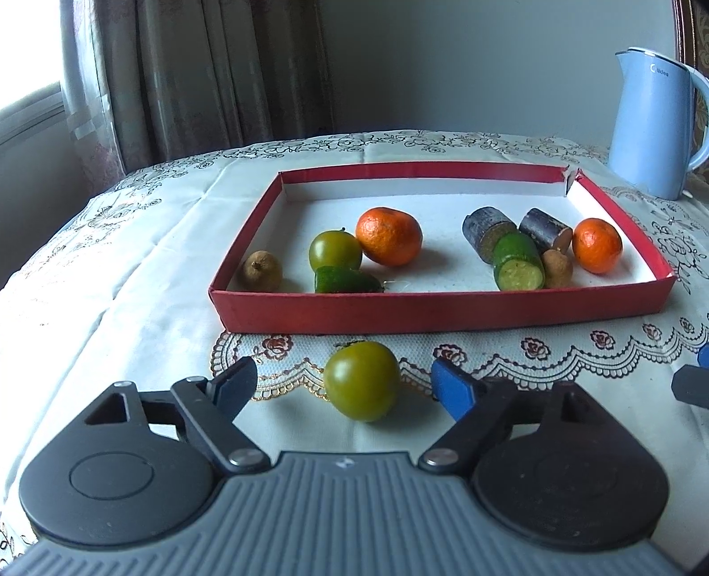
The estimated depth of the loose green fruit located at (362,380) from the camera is 13.4 centimetres.
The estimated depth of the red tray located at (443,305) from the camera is 16.6 centimetres.
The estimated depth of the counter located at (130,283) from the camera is 24.3 centimetres.
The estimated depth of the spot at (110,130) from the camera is 49.8 centimetres.
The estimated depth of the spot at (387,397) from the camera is 13.5 centimetres.
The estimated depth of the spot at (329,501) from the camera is 4.9 centimetres.
